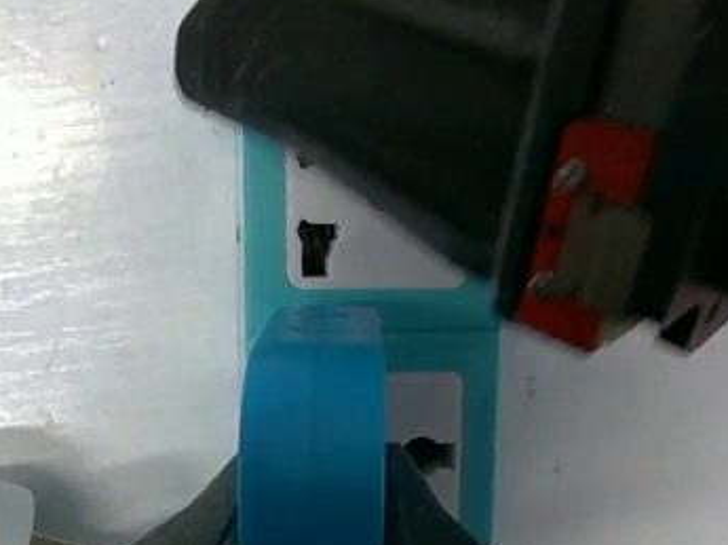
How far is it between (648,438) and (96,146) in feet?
0.469

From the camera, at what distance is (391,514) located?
10.9 cm

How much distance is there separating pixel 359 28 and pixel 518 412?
0.362ft

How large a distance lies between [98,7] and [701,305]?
0.457 feet

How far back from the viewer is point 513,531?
0.634ft

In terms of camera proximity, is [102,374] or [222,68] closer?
[222,68]

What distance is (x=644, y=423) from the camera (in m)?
0.197

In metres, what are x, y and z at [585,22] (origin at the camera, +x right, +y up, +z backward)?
(0.017, 0.019, -0.067)

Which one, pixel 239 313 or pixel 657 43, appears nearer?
pixel 657 43

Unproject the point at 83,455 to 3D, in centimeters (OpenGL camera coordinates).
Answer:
(-6.1, -3.9, -17.5)

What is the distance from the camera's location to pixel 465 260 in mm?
91

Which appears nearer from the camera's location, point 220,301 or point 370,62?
point 370,62

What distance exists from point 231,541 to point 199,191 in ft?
0.308

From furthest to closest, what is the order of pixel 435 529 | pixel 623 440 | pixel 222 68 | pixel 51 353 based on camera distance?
pixel 623 440
pixel 51 353
pixel 222 68
pixel 435 529

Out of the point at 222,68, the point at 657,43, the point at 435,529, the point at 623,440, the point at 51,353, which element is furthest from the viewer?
the point at 623,440

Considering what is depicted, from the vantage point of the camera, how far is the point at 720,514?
0.665ft

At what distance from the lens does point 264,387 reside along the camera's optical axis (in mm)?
101

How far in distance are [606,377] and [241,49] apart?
0.118 metres

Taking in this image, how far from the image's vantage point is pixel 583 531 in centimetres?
19.6

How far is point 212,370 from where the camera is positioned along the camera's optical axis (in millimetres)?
179

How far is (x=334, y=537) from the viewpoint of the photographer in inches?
3.73

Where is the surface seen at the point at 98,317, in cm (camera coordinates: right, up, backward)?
(-5.6, -1.0, -17.4)

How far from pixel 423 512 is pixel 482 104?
51mm
